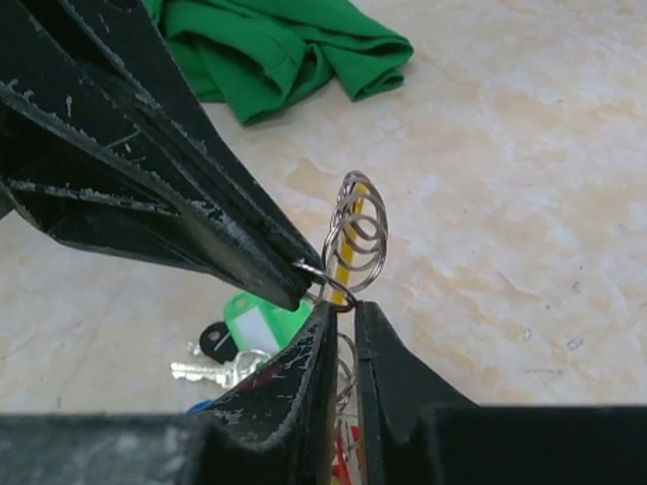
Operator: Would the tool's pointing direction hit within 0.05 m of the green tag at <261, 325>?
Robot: No
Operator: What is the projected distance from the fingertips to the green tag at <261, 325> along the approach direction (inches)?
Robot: About 2.2 in, forward only.
